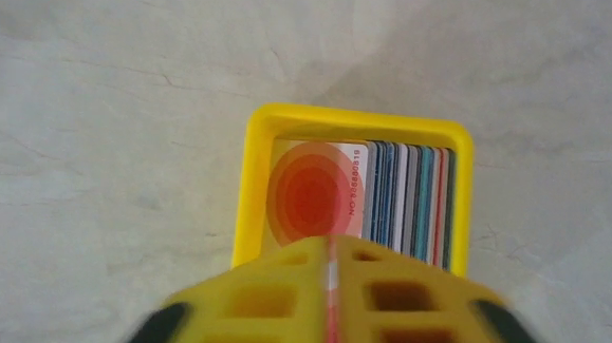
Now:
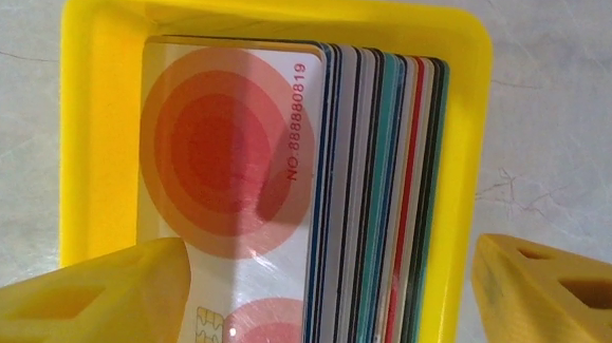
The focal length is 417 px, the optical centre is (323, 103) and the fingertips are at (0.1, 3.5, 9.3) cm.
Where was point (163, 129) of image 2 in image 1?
[281, 186]
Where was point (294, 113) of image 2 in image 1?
[353, 177]
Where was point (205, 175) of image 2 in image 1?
[303, 214]
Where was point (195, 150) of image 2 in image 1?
[298, 199]
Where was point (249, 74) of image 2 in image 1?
[330, 156]
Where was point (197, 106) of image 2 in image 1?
[301, 174]
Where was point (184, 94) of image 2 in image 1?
[294, 167]
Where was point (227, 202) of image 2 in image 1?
[315, 230]
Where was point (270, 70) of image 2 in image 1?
[341, 153]
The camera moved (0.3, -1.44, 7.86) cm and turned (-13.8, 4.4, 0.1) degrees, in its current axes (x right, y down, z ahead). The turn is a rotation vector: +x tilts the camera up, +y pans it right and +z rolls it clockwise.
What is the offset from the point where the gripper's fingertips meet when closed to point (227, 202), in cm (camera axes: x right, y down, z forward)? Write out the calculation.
Same point in image 1: (315, 230)
Lens distortion: small
With the camera's turn undone = (315, 230) rotated by (13.8, -4.4, -0.1) degrees = (284, 126)
Shift in y = 126 - 202 = -76 px
Pixels from centre = 126 - 103 = 23 px
Depth = (focal length * move down - pixels from centre * move ahead) / shift = (417 * (-1.44) - 23 * 7.86) / (-76) = (-600.48 - 180.78) / (-76) = -781.26 / (-76) = 10.3 cm
Right of the camera = (x - centre x) * depth / focal length = (227 - 323) * 10.3 / 417 = -2.4 cm
Down from the camera = (y - centre y) * depth / focal length = (202 - 103) * 10.3 / 417 = 2.4 cm
From the fingertips = (right, down, depth) - fingertips = (-2.4, 2.4, 10.3) - (0.1, 3.5, 9.3) = (-2.5, -1.1, 1.0) cm
Would the fingertips close on that exact spot? maybe
